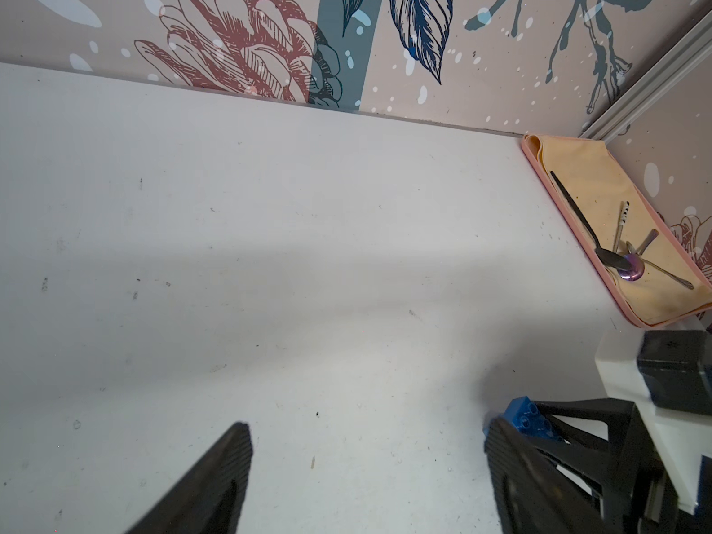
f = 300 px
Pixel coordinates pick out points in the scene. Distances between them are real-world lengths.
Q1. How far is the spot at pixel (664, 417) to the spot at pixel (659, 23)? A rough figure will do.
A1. Approx. 73 cm.

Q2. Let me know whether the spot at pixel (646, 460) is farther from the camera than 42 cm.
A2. No.

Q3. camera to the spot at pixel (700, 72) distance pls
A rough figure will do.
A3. Approx. 52 cm.

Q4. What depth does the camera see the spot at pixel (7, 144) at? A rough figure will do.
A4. Approx. 29 cm.

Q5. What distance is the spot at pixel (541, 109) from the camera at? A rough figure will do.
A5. Approx. 61 cm.

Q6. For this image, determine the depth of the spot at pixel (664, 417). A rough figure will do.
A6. Approx. 15 cm.

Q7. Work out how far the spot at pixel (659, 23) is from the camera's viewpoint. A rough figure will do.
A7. Approx. 52 cm.

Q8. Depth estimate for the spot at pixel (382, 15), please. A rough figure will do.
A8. Approx. 42 cm.

